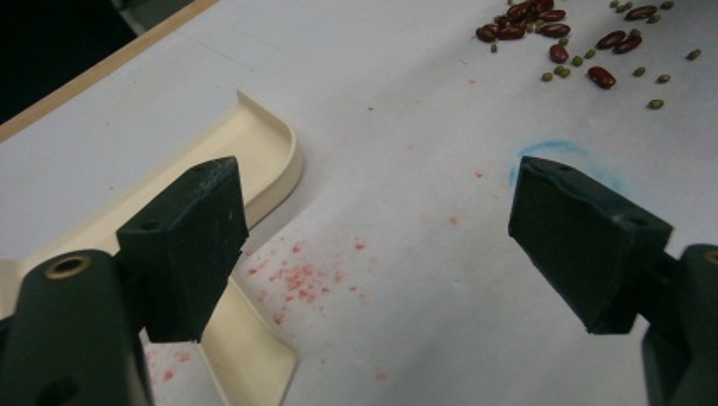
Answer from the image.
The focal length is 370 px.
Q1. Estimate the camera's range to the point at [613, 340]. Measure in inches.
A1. 5.1 in

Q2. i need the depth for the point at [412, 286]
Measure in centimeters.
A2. 15.9 cm

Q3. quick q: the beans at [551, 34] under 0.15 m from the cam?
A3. nope

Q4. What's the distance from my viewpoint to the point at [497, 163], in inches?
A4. 7.3 in

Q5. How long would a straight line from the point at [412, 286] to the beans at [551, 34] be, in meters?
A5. 0.184 m

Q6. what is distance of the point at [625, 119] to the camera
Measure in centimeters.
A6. 18.1 cm

